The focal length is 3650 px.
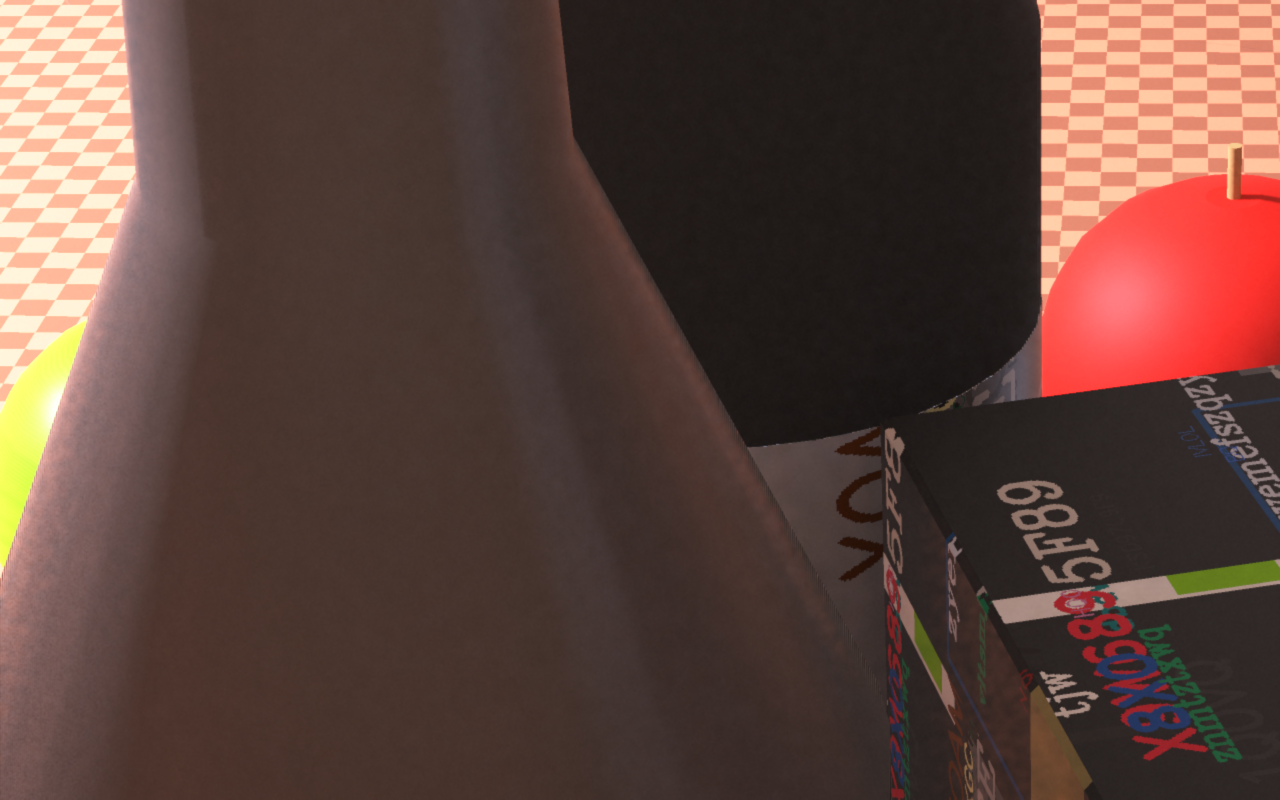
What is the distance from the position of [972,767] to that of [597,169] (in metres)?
0.077

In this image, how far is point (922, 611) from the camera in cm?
38.4

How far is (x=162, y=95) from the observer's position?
0.832 feet

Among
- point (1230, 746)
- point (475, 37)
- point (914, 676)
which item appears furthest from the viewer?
point (914, 676)

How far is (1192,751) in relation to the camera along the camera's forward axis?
33.1 centimetres

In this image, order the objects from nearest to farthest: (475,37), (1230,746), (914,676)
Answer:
(475,37) < (1230,746) < (914,676)

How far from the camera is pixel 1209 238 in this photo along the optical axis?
654mm

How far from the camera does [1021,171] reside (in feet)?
1.368

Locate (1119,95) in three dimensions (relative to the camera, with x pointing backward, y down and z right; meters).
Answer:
(-0.878, -0.073, 0.115)

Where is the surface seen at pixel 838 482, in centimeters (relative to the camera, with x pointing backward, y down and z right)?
(-41.3, 0.9, 2.2)

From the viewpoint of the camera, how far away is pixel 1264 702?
0.337 m

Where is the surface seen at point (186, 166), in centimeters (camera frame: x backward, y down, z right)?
(-25.4, -1.6, -3.2)

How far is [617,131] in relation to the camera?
39.4 centimetres

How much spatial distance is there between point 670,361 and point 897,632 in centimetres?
13.4

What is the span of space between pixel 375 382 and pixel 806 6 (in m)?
0.150

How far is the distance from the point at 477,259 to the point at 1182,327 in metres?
0.407

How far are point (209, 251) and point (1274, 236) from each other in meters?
0.424

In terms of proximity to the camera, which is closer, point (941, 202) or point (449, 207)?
point (449, 207)

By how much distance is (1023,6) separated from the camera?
41.6cm

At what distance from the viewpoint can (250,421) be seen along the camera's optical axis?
10.02 inches

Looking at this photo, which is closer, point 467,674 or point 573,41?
point 467,674

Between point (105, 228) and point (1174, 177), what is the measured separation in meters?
0.245
